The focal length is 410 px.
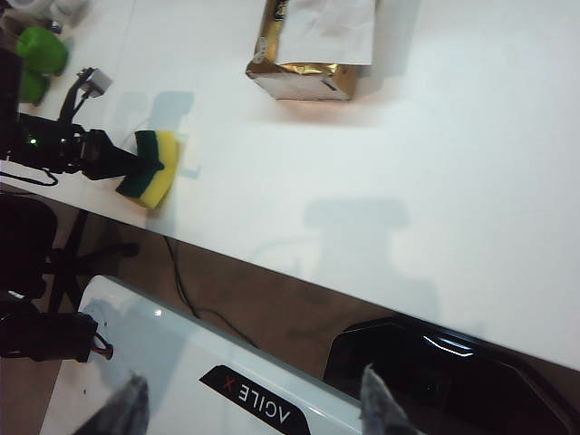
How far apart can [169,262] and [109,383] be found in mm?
1246

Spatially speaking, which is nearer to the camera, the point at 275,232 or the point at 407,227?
the point at 407,227

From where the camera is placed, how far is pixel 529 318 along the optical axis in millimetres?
277

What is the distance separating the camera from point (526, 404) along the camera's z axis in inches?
31.48

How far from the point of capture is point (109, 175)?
510 millimetres

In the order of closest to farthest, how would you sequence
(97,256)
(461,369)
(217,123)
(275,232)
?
(275,232) → (217,123) → (461,369) → (97,256)

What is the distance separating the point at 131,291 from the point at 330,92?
0.370m

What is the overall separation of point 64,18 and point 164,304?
25.32 inches

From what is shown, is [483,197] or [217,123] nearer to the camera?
[483,197]

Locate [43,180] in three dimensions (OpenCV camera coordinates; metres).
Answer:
(-0.462, -0.065, 0.759)

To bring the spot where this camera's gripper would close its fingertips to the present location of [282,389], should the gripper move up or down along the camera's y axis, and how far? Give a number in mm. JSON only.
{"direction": "down", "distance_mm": 124}

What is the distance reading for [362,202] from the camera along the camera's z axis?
367 millimetres

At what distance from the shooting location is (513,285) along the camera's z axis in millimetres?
287

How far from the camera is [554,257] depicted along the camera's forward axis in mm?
276

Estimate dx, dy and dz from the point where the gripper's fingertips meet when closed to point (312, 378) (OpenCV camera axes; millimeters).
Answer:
(25, 115, 291)

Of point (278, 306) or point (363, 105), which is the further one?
point (278, 306)

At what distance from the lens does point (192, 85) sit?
0.543 metres

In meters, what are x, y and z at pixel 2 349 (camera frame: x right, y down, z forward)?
(-0.330, 0.150, 0.463)

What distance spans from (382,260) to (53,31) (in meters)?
0.850

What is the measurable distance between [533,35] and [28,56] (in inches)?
32.14

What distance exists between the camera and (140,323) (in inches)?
20.56

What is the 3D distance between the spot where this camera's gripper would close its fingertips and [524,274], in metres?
0.251

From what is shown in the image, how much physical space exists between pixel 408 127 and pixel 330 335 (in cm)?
99.0

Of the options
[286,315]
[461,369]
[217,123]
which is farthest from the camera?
[286,315]

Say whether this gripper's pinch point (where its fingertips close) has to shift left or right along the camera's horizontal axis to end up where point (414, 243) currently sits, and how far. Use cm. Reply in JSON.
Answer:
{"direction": "right", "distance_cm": 10.5}

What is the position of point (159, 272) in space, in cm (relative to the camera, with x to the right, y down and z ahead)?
(-58.4, 24.1, 177.2)

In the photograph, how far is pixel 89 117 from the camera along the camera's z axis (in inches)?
27.35
